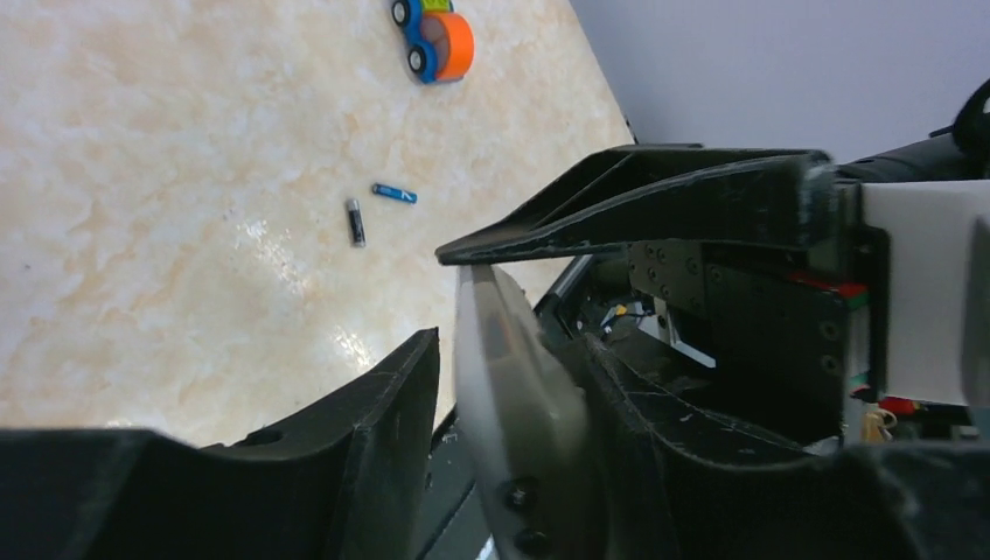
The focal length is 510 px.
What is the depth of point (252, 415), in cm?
38.1
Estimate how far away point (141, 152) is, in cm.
34.9
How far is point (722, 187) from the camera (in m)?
0.127
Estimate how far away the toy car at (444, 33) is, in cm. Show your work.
Real size ≈ 6.1 cm
Endpoints: (409, 46), (468, 26)
Size in the image = √((468 − 409)² + (46 − 26)²) = 62 px
Depth = focal length × real size ÷ size in the image = 510 × 6.1 ÷ 62 = 50.2 cm
